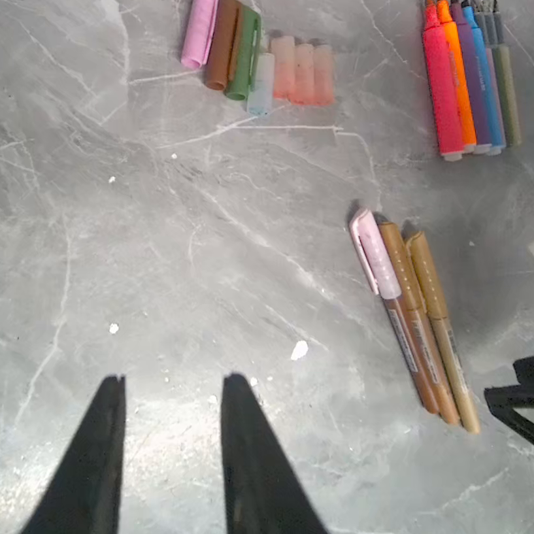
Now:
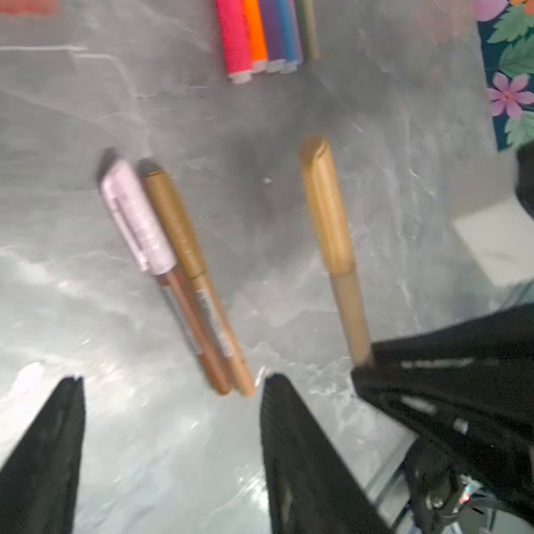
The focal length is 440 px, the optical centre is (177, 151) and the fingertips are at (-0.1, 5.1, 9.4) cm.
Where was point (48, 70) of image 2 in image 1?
[320, 142]
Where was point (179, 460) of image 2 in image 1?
[395, 455]
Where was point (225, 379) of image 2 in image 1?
[433, 401]
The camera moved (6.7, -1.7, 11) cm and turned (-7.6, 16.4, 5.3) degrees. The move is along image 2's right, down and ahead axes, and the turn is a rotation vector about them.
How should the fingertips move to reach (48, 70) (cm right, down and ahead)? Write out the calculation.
Match in image 1: (320, 142)
Lens distortion: small
With the camera's turn undone = (320, 142) rotated by (7.6, -16.4, -5.3) degrees = (186, 78)
Parallax in x = 186 - 48 = 138 px
Pixels from centre = 186 - 177 = 9 px
Depth = (focal length * move right - pixels from centre * move ahead) / parallax = (440 * 6.7 - 9 * 11) / 138 = (2948 - 99) / 138 = 2849 / 138 = 20.6 cm
Right of the camera ~ -6.1 cm
Down from the camera ~ -3.6 cm
From the fingertips = (right, down, depth) - fingertips = (-6.1, -3.6, 20.6) - (-0.1, 5.1, 9.4) = (-6.0, -8.7, 11.2) cm
Between the fingers? no
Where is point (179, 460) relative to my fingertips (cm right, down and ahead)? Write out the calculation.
Match in image 1: (395, 455)
Lens distortion: small
With the camera's turn undone = (395, 455) rotated by (7.6, -16.4, -5.3) degrees = (264, 340)
Parallax in y = 340 - 460 = -120 px
Pixels from centre = 340 - 151 = 189 px
Depth = (focal length * move down - pixels from centre * move ahead) / parallax = (440 * (-1.7) - 189 * 11) / (-120) = (-748 - 2079) / (-120) = -2827 / (-120) = 23.6 cm
Right of the camera ~ 0.2 cm
Down from the camera ~ 15.5 cm
From the fingertips = (right, down, depth) - fingertips = (0.2, 15.5, 23.6) - (-0.1, 5.1, 9.4) = (0.3, 10.4, 14.2) cm
Between the fingers? no
